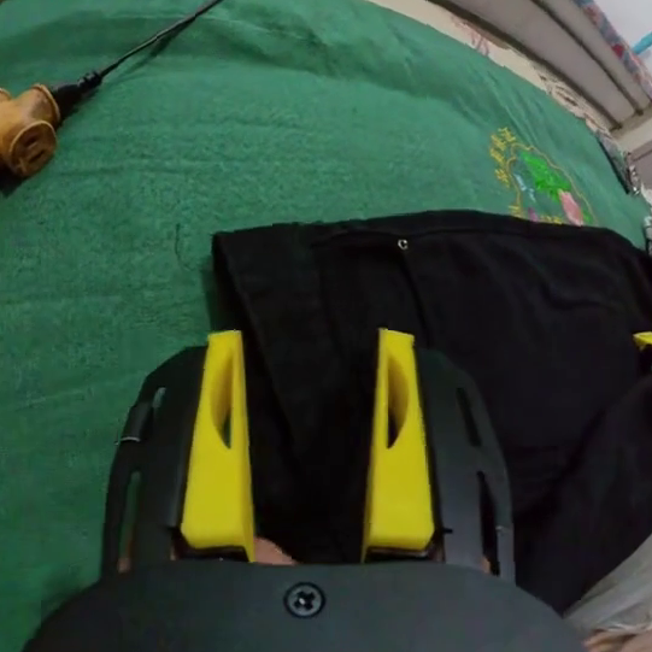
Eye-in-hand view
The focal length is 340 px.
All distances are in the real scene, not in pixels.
Point <101, 300> and point <75, 575> sit about 5.8in from each other.
Point <350, 112> and point <135, 69> sit about 7.6in from each other.
Point <93, 303> and point <494, 152> sit about 17.7in from each other.
Along the camera's viewing axis, point <34, 256> is 5.8in out.
Point <350, 112> sits 11.0in from the camera.
Point <494, 152> lies at roughly 14.5in from the camera.
Measured from the camera, the closer of point <135, 69> and point <93, 303> is point <93, 303>.
